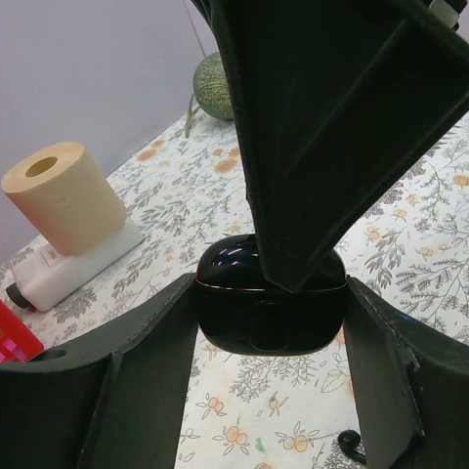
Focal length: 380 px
Is the breadth of the beige paper roll near x=60, y=188 smaller than 5 centimeters? (Y/N) N
How far back from the lens is the beige paper roll near x=60, y=188, in centimeters? Tell me briefly. The beige paper roll near x=60, y=188 sits about 44 centimeters away.
Find the real distance, not the image one, between the beige paper roll near x=60, y=188 and the glossy black charging case near x=248, y=317. Answer in centimeters. Tell me briefly. Around 40 centimeters, point to point.
What depth would a depth sensor at the camera report for the glossy black charging case, in centimeters? Tell me briefly. Maybe 13 centimeters.
